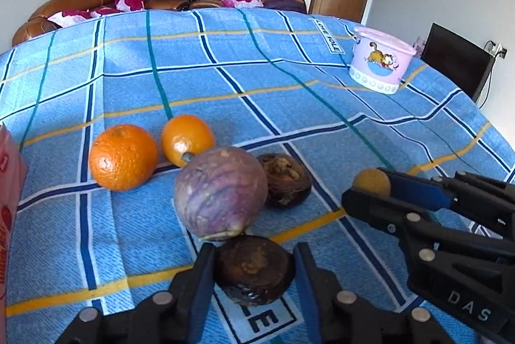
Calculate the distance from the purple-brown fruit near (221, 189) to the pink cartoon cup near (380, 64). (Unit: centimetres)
About 32.7 cm apart.

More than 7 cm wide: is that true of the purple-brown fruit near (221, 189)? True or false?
false

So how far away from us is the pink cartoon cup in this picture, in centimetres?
30.2 cm from the camera.

